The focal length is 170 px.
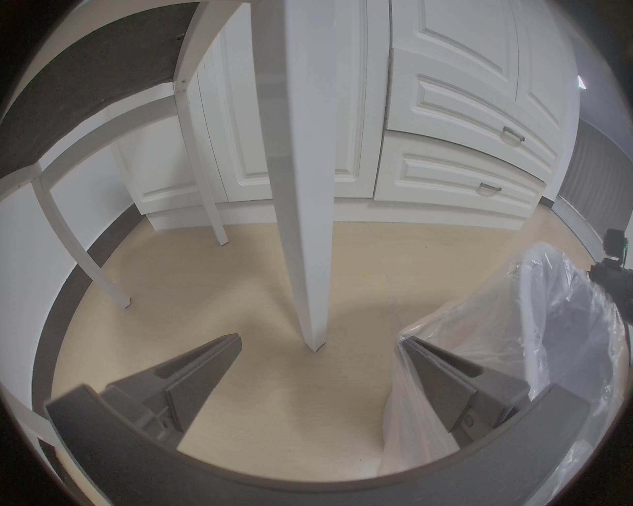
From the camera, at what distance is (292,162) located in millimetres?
63

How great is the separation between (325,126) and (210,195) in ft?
1.291

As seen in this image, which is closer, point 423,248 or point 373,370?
point 373,370

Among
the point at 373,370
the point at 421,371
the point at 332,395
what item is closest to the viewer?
the point at 421,371

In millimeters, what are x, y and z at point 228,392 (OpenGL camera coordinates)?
(-135, -214, -200)

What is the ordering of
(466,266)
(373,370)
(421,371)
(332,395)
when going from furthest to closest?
(466,266) > (373,370) > (332,395) > (421,371)

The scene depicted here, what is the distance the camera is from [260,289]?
34.2 cm

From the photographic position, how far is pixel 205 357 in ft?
0.199

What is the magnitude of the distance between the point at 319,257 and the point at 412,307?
289 mm

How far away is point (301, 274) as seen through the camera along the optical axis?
11.5 centimetres

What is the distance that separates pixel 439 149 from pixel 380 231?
273mm

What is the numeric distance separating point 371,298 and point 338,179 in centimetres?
29.1

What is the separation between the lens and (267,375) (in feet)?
0.735

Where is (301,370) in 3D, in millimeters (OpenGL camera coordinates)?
(-23, -180, -231)

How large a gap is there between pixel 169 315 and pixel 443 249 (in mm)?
706

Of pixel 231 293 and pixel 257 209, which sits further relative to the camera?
pixel 257 209

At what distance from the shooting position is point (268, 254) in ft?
1.369

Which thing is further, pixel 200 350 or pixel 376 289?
pixel 376 289

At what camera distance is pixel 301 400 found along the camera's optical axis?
7.83 inches

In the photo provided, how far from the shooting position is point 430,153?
335 mm

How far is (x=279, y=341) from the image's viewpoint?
0.867 ft

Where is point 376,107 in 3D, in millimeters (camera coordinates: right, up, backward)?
(127, 307, -278)

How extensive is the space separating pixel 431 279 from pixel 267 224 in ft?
1.540
